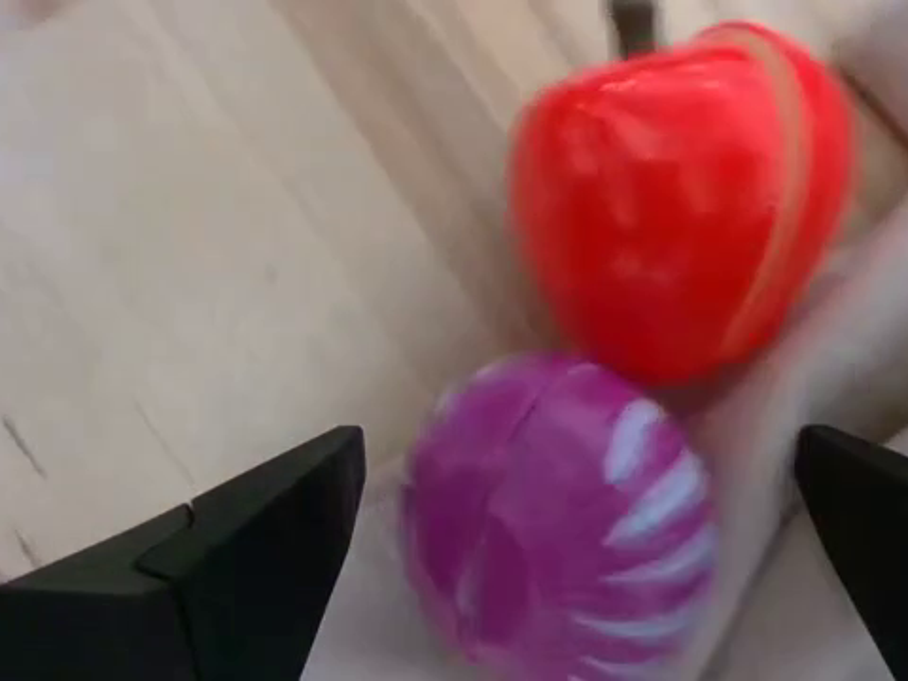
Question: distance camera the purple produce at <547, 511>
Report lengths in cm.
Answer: About 8.6 centimetres from the camera.

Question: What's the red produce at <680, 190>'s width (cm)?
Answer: Around 5.5 centimetres, I'd say.

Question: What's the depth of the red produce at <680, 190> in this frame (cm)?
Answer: Estimated at 9.1 centimetres.

